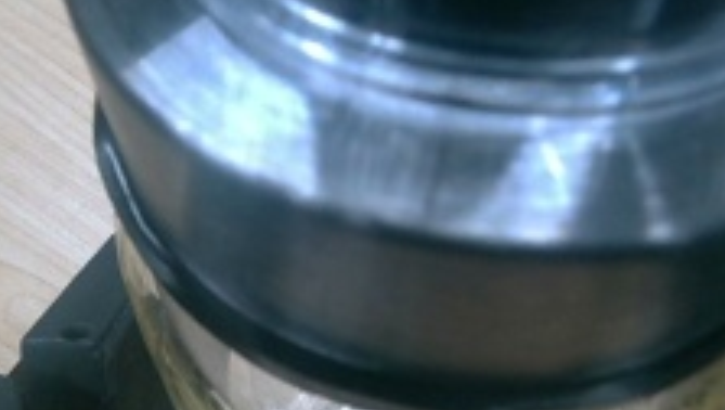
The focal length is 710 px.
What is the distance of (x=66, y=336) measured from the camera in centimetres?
7.0

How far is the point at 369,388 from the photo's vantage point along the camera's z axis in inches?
2.39

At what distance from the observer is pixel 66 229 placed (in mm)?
225

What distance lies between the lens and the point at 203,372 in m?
0.07

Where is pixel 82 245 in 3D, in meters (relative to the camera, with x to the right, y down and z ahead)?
(-0.089, 0.013, 0.221)

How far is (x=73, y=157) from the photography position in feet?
0.79

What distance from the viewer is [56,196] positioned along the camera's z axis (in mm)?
232

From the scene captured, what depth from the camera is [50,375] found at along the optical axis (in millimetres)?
69

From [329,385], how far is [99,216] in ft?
0.61

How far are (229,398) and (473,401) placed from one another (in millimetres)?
26

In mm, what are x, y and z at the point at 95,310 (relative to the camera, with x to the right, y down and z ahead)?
(-28, 11, 74)

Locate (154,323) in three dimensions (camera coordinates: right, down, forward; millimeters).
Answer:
(-22, 13, 75)

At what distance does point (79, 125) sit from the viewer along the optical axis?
249 mm

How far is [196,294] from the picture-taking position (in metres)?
0.06
